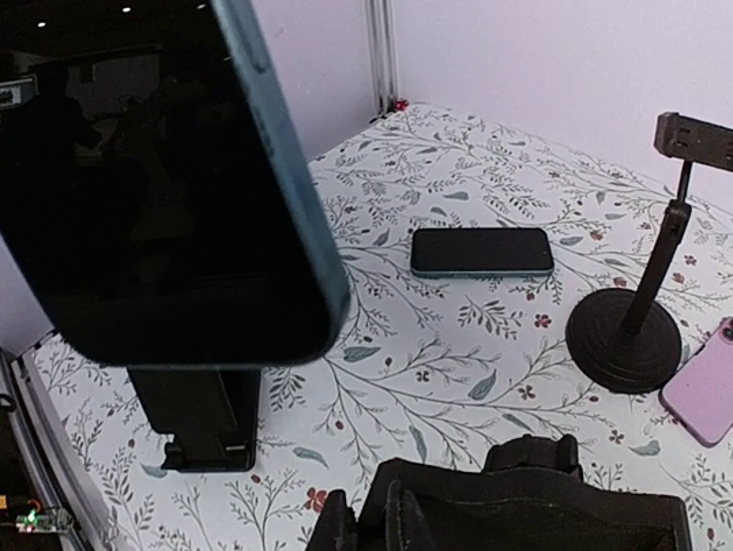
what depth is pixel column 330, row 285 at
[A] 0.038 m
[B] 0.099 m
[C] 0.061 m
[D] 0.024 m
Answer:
[C] 0.061 m
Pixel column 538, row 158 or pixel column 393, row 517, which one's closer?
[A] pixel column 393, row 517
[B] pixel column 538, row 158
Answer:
[A] pixel column 393, row 517
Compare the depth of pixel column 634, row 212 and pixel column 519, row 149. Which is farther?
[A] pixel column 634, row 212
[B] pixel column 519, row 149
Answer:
[B] pixel column 519, row 149
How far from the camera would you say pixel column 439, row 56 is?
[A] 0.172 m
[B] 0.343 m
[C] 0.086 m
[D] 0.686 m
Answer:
[D] 0.686 m
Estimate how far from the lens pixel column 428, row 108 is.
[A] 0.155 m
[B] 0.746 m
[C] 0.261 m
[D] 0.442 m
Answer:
[B] 0.746 m
